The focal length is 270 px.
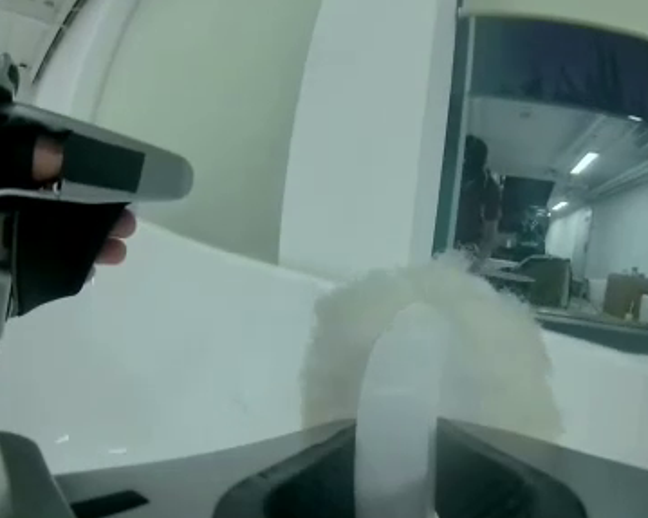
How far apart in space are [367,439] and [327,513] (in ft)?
0.094

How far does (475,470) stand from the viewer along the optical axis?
0.189 ft

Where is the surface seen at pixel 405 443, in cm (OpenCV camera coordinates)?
(2.5, 6.5, 7.9)

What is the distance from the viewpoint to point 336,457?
0.246 ft

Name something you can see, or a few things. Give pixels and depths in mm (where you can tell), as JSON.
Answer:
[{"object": "window", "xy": [612, 179]}, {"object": "brush", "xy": [425, 345], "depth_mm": 94}]

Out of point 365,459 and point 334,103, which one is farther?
point 334,103

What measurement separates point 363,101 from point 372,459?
0.258 meters

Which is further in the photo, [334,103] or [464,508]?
[334,103]

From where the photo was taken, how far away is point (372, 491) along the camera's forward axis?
77 mm

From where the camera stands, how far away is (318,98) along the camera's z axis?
0.253m

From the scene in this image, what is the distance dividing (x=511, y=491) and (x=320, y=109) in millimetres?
294

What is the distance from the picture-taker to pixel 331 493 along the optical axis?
0.231 feet

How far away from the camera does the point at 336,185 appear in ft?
0.774

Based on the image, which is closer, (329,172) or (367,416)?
(367,416)

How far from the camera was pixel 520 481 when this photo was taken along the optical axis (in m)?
0.041

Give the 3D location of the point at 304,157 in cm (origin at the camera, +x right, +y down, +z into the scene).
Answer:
(-2.1, -9.3, 25.5)

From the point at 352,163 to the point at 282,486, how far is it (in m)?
0.224

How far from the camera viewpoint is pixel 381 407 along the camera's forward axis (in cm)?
8.8
